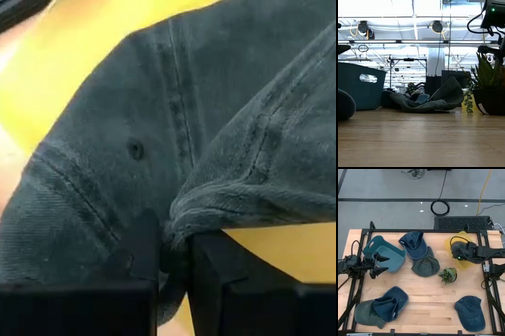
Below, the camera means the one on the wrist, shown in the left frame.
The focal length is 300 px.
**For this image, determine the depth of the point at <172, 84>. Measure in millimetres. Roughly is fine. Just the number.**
143

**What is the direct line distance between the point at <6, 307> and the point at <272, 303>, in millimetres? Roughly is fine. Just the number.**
35

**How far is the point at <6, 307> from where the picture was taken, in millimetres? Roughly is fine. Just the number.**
33

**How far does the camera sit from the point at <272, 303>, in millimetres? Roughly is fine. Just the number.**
43

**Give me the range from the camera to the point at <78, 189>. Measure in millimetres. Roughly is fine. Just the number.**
115

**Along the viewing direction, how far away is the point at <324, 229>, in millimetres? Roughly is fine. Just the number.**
189

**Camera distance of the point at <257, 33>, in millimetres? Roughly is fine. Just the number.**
146

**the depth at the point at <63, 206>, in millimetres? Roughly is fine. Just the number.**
112

